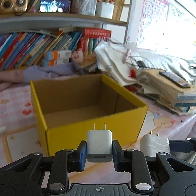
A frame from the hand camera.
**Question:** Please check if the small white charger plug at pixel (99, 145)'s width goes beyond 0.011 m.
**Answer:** yes

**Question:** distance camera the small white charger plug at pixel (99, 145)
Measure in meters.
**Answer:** Roughly 0.13 m.

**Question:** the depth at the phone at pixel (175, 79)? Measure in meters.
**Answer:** Somewhere near 0.59 m.

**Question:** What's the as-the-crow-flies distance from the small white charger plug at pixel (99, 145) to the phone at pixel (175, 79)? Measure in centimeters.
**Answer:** That's roughly 59 cm.

